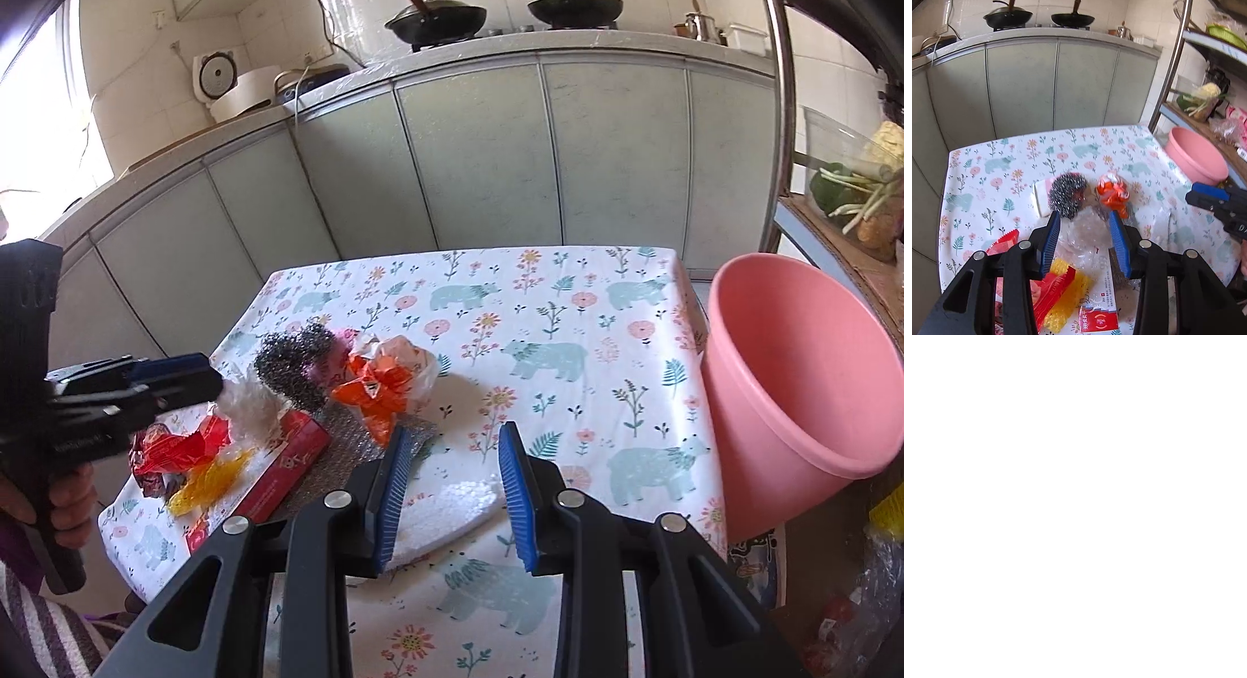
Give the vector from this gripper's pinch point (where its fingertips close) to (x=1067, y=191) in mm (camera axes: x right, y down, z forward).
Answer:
(-20, -13, 55)

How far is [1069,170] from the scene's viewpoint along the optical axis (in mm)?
292

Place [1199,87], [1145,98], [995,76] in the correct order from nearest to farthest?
[1199,87] < [995,76] < [1145,98]

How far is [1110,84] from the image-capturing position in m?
0.983

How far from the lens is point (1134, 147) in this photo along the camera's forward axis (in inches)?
14.69

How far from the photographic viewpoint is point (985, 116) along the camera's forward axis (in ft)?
2.664

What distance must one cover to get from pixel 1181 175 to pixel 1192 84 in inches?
17.71

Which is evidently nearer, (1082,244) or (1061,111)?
(1082,244)

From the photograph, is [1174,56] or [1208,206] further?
[1174,56]

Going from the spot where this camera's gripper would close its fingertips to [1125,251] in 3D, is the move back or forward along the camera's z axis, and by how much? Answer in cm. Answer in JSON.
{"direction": "back", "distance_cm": 5.8}

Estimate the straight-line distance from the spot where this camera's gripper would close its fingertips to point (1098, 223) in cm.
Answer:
2.1

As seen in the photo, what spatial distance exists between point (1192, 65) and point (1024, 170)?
1.148 metres

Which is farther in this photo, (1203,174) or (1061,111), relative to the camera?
(1061,111)

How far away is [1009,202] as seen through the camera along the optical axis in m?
0.229

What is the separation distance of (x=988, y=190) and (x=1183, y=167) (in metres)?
0.426

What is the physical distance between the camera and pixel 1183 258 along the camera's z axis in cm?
5.9

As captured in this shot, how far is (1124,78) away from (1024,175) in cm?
103.9

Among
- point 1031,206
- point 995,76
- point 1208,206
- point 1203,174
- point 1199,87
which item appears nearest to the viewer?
point 1208,206

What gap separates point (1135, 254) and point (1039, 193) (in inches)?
6.67

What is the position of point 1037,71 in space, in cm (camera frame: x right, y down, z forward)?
(-24.4, -54.2, 75.9)

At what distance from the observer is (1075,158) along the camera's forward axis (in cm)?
31.8

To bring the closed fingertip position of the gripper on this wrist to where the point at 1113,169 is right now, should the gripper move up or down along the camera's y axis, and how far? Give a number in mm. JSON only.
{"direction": "up", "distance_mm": 37}

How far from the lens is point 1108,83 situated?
3.183ft

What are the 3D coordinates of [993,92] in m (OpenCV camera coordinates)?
(-0.491, -0.431, 0.735)

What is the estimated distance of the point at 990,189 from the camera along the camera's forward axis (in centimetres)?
24.1

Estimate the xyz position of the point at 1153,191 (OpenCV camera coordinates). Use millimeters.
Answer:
(141, 45, 279)

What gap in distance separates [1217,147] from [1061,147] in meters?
0.539
